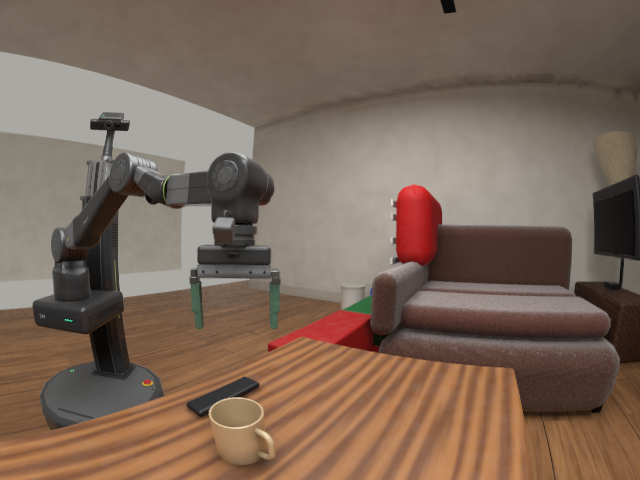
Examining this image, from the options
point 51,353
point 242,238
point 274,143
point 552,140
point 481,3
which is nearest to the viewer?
point 242,238

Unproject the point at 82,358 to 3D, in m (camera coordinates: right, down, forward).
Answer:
(-1.623, 0.810, 1.253)

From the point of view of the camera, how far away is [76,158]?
3.76 meters

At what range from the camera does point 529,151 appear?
226.3 centimetres

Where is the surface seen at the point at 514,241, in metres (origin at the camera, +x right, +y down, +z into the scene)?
(1.486, 0.011, 1.736)

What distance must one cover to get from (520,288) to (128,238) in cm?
652.4

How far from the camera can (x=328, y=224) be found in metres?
3.57

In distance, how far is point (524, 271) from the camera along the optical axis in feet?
5.54

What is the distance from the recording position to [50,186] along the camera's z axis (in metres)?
3.33

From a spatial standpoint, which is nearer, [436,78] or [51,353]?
[51,353]

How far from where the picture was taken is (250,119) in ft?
12.96

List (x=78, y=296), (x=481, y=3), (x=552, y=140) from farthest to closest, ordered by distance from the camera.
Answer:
1. (x=552, y=140)
2. (x=481, y=3)
3. (x=78, y=296)

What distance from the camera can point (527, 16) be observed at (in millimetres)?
1237

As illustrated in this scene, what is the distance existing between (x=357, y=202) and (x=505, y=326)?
8.197 ft

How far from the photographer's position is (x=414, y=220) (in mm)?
1791

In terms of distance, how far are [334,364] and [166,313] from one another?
2.50 metres

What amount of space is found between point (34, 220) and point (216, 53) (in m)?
4.58

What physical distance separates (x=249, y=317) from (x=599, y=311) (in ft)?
9.42

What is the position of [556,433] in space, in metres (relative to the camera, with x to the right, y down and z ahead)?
(1.041, 0.852, 0.663)

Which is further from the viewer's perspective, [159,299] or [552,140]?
[159,299]

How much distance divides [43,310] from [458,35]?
320.8cm

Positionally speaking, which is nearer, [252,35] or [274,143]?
[252,35]

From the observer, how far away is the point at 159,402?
0.49 m
